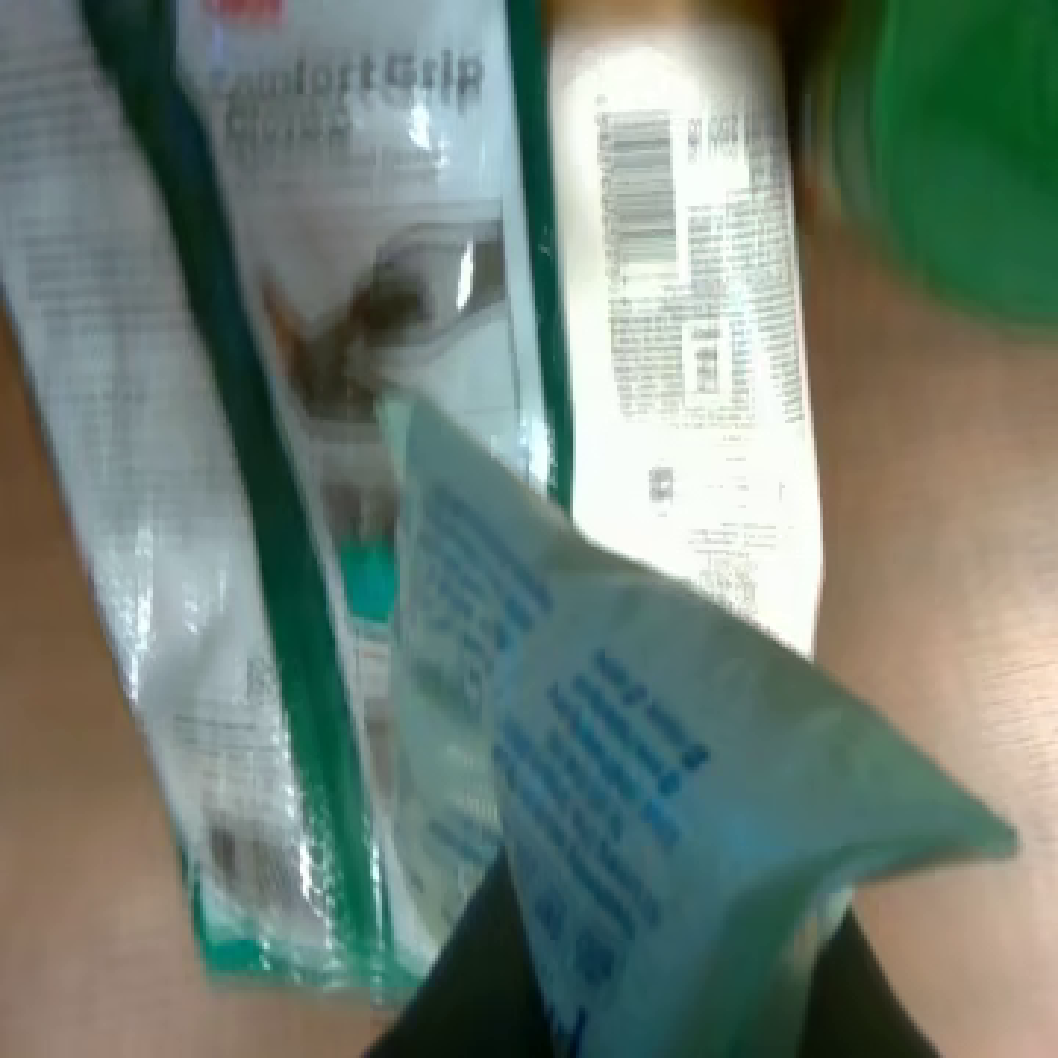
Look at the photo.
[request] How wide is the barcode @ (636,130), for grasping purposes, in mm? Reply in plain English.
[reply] To grasp the barcode @ (636,130), the gripper must open about 13 millimeters.
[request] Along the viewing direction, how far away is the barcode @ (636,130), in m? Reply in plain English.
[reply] The barcode @ (636,130) is at a depth of 0.163 meters.
